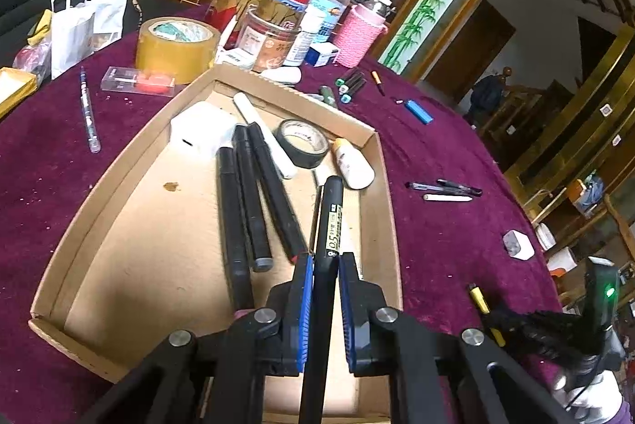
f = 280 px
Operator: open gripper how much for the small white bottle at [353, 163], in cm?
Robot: 3 cm
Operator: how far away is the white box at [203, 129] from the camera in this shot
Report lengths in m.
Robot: 0.22 m
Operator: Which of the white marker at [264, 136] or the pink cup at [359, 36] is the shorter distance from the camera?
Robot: the white marker
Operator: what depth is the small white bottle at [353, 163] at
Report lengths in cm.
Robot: 28 cm
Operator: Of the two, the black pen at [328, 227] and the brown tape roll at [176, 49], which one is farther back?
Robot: the brown tape roll
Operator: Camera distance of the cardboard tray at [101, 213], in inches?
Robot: 5 in
